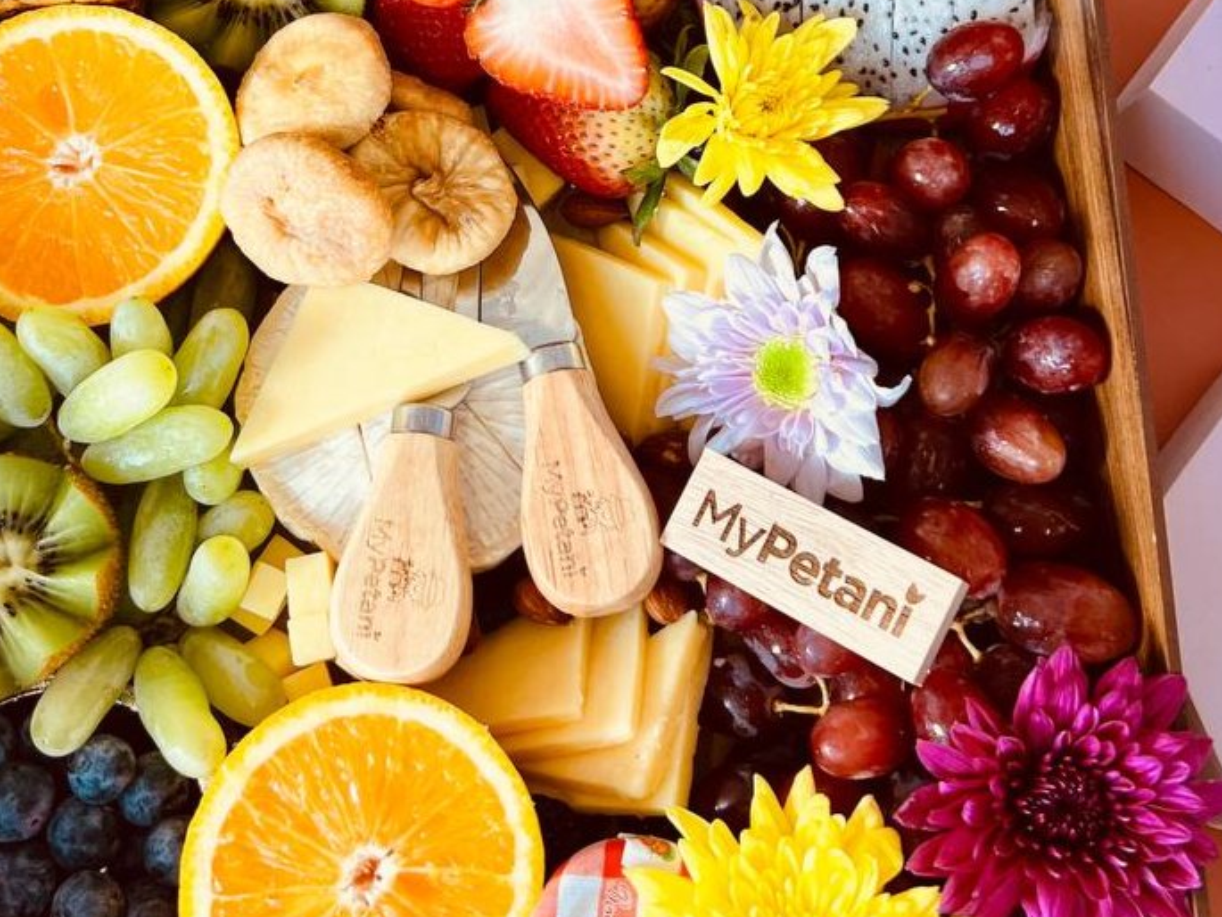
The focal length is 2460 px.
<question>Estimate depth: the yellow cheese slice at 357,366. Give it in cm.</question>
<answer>50.1</answer>
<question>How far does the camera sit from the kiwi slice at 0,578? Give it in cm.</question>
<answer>48.3</answer>
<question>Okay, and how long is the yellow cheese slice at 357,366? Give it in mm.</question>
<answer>56</answer>
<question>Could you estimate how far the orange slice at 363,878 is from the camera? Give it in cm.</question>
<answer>45.9</answer>
